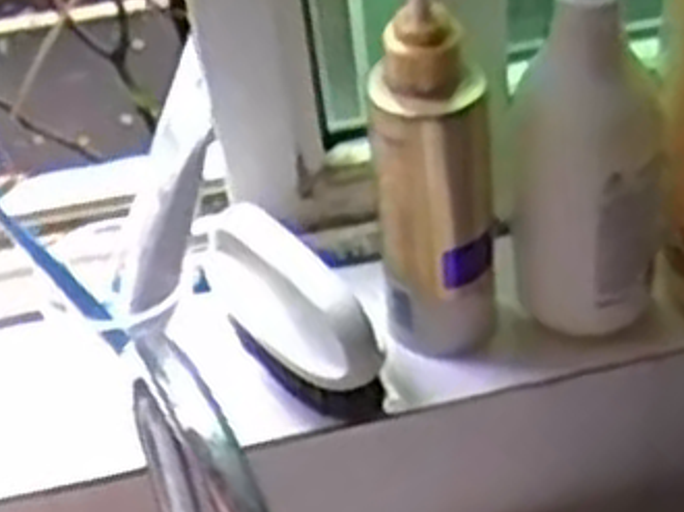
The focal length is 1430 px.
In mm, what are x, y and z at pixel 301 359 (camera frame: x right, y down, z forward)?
(-19, 49, 680)

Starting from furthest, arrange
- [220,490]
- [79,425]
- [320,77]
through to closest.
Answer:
[320,77]
[79,425]
[220,490]

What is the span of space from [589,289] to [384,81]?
14.8 cm

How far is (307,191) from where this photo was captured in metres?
0.76

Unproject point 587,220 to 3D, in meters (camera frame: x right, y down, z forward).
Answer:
(0.115, -0.017, 0.663)

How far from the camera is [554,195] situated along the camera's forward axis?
0.67 metres

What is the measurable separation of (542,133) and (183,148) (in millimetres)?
166

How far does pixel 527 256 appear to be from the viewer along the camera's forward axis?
2.333 feet

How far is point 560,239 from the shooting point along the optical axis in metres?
0.68

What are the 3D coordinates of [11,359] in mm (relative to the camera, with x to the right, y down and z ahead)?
(-153, 48, 685)

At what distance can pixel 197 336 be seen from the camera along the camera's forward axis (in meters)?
0.74

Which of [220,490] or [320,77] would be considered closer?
[220,490]

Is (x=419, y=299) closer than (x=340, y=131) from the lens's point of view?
Yes

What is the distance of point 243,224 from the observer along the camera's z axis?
707mm

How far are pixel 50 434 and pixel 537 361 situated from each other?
244 mm

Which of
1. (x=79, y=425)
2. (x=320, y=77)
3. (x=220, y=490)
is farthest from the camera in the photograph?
(x=320, y=77)

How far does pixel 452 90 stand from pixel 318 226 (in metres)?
0.17

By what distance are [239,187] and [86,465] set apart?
6.42 inches

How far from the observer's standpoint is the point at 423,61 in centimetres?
62.0

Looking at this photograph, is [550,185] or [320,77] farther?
[320,77]

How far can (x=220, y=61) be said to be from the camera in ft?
2.31

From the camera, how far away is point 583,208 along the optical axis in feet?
2.16

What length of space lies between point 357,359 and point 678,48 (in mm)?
205
